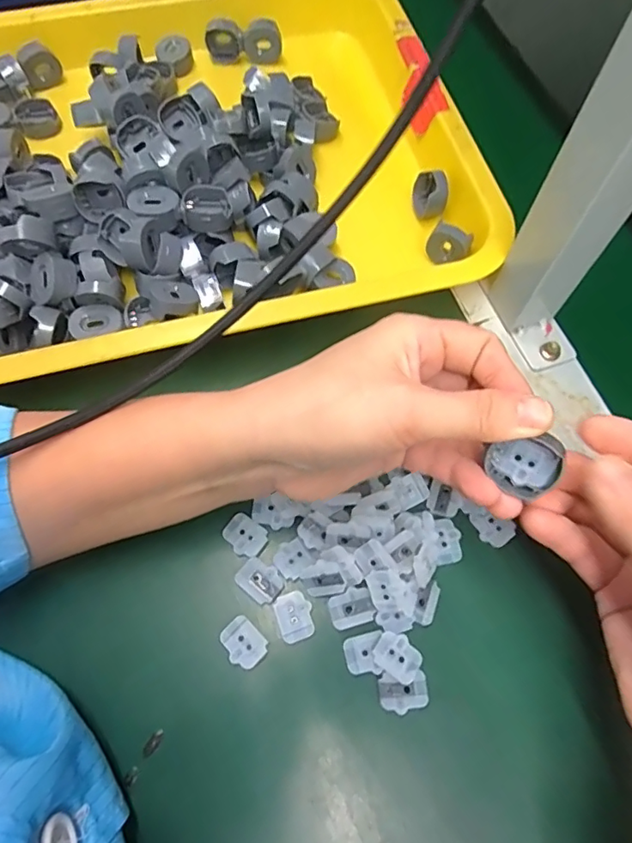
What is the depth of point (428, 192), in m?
0.33
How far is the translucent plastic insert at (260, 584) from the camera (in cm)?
25.5
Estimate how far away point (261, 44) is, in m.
0.39
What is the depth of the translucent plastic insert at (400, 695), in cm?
23.6
